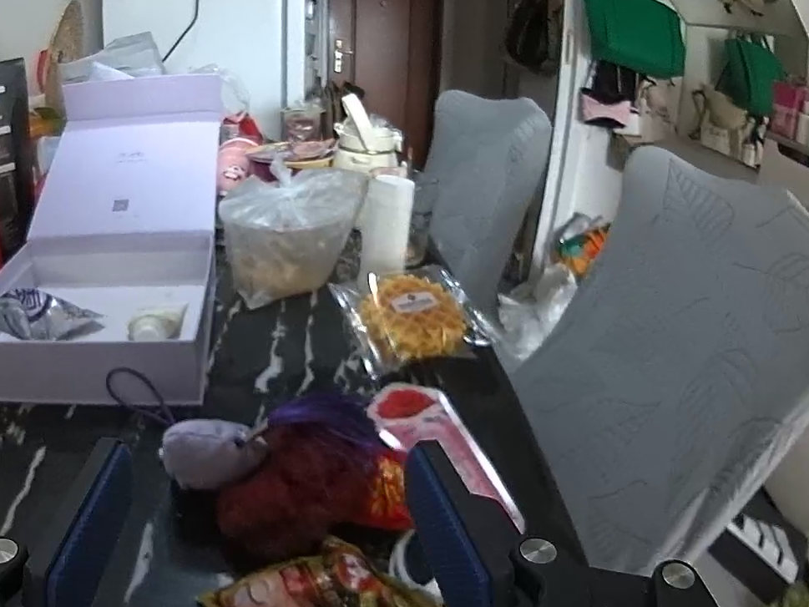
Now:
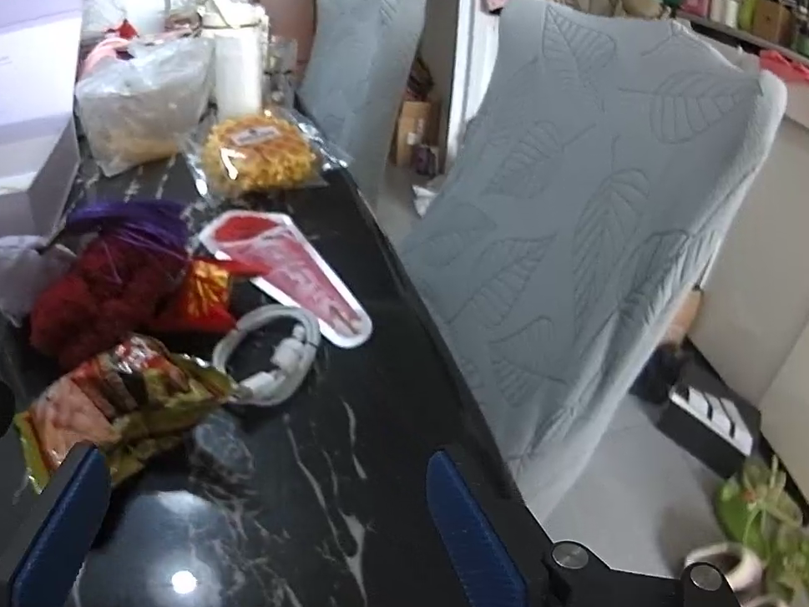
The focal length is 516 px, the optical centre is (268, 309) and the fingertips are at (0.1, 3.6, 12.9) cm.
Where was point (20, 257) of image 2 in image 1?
[219, 449]
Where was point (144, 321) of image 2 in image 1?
[337, 521]
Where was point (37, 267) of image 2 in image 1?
[235, 460]
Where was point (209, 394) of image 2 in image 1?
out of view
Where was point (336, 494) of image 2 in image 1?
out of view
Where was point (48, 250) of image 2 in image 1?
[247, 444]
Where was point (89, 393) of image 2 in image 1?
[302, 604]
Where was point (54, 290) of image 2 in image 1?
[253, 487]
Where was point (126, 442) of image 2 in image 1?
out of view
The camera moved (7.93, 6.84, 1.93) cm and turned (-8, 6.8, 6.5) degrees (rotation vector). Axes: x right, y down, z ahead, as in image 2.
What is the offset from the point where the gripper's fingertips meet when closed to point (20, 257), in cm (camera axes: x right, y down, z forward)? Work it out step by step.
Match in image 1: (219, 449)
Lens distortion: too large to triangulate
Estimated depth ≈ 25.0 cm
Right of the camera ≈ -13.2 cm
Down from the camera ≈ -2.8 cm
From the fingertips = (right, down, depth) - fingertips = (-13.2, -2.8, 25.0) - (0.1, 3.6, 12.9) = (-13.3, -6.4, 12.1) cm
If I closed now, would that point be between the fingertips? no
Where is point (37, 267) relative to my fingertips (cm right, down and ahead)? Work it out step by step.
Match in image 1: (235, 460)
Lens distortion: too large to triangulate
Estimated depth ≈ 25.5 cm
Right of the camera ≈ -12.3 cm
Down from the camera ≈ -2.3 cm
From the fingertips = (right, down, depth) - fingertips = (-12.3, -2.3, 25.5) - (0.1, 3.6, 12.9) = (-12.4, -5.9, 12.6) cm
If I closed now, would that point be between the fingertips? no
